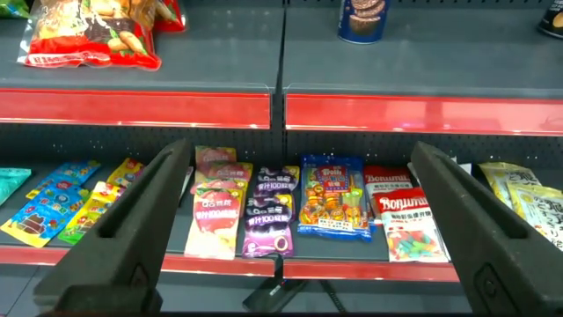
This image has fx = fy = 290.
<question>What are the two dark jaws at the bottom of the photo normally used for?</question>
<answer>They are used for gripping and picking up objects.</answer>
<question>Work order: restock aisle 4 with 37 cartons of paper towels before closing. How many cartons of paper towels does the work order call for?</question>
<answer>37 cartons</answer>
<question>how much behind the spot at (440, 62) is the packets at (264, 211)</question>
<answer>Looks like 30.0cm.</answer>
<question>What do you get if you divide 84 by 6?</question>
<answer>Dividing 84 by 6 gives 14.</answer>
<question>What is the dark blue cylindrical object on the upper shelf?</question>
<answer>It is a can or canister with a picture of round brown snacks on it.</answer>
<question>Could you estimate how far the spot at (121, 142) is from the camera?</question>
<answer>Maybe 80.6cm.</answer>
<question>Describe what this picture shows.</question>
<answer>A dark gripper faces store-style shelves with red edges that hold colourful bags of snacks and sweets.</answer>
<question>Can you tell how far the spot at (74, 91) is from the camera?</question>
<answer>I'd say 33.8cm.</answer>
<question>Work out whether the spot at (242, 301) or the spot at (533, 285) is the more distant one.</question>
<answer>Looks like the spot at (242, 301).</answer>
